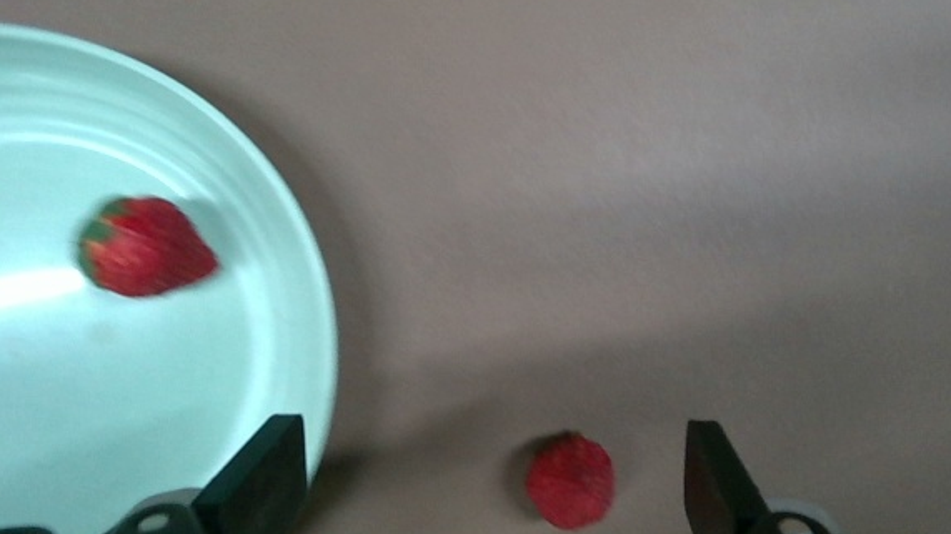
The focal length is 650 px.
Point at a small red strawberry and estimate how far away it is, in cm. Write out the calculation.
Position in the image: (140, 247)
Endpoints: (107, 205), (169, 290)
Size in the image = √((169 - 107)² + (290 - 205)²) = 105 px
Physical size ≈ 3.0 cm
Depth = focal length · physical size / size in the image = 650 · 3.0 / 105 = 18.6 cm
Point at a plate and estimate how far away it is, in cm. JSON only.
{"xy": [129, 396], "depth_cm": 20.8}
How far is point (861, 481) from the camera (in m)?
0.265
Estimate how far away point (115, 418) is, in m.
0.207
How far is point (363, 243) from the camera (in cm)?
23.0
